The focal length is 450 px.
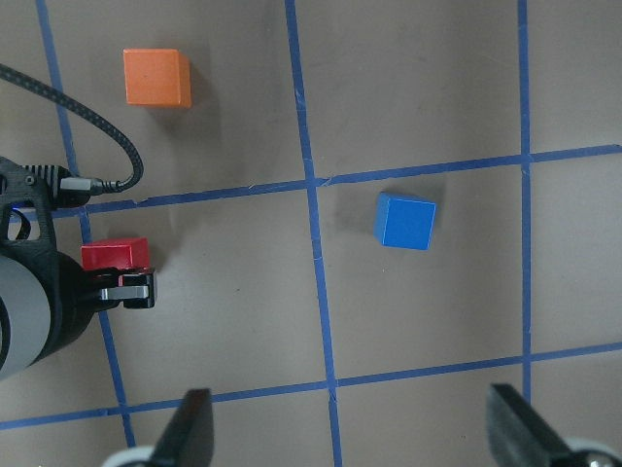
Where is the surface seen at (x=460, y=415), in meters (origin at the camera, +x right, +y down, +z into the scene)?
(0.183, 0.226, 0.561)

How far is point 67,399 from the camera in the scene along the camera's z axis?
20.86 inches

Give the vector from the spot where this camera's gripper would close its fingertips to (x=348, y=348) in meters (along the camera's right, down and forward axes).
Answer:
(0.030, 0.079, 0.375)

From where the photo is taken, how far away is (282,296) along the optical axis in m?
0.52

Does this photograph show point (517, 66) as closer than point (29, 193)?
No

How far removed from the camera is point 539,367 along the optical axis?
55.3 cm

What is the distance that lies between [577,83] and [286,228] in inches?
13.89

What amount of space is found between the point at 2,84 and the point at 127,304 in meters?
0.29

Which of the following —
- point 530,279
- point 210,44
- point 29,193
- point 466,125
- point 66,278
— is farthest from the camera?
point 530,279

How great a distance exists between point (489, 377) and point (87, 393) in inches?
18.92

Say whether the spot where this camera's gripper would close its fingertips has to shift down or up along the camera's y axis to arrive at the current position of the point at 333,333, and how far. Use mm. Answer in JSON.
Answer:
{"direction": "down", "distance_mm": 59}

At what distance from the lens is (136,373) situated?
0.53 meters

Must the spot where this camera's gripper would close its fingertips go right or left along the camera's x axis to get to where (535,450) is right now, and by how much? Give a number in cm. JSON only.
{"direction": "right", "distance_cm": 4.4}

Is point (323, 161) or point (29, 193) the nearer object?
point (29, 193)

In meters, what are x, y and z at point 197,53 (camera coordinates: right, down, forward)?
(-0.118, -0.183, 0.461)

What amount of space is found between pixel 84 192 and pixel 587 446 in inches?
25.76

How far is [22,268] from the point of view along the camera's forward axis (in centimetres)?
27.4

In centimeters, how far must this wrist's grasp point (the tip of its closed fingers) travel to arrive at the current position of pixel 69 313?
22.8

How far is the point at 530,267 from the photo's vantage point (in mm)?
526

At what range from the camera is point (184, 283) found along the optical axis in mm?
509

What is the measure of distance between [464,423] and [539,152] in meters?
0.34

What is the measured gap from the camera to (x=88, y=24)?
0.45 meters

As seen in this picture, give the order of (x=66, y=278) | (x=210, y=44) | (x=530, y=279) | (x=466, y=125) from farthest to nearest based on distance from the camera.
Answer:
(x=530, y=279) → (x=466, y=125) → (x=210, y=44) → (x=66, y=278)

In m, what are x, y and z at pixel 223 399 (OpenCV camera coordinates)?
(-0.107, 0.198, 0.540)

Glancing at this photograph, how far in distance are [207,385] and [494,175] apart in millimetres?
409

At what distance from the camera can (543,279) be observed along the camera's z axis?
0.53 meters

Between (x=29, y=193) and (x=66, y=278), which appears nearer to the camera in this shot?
(x=29, y=193)
